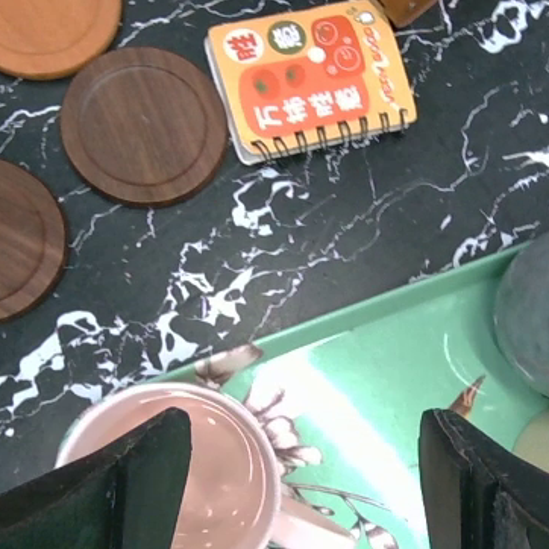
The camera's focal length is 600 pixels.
Q1. The notebook less wide than 15 cm? Reply YES or NO.
A1. YES

Q2. camera to the green tray distance pls
(Unit: centimetres)
A2. 33.6

